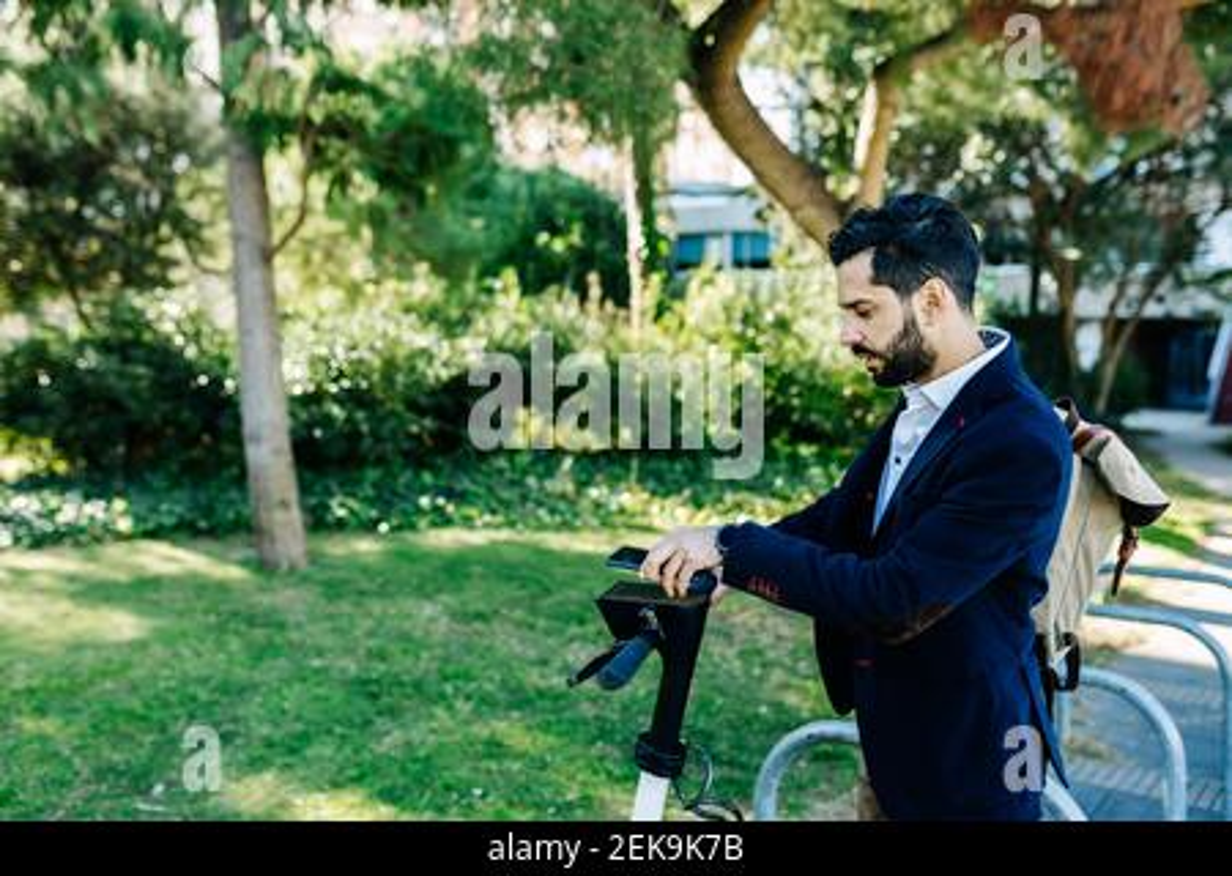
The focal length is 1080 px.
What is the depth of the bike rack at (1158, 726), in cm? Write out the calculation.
Endpoints: (1094, 668), (1186, 820)
Physical size ≈ 38.4 cm
Apparent size = √((1186 − 1094)² + (820 − 668)²) = 178 px
Distance = focal length × physical size ÷ apparent size = 1080 × 38.4 ÷ 178 = 233.0 cm
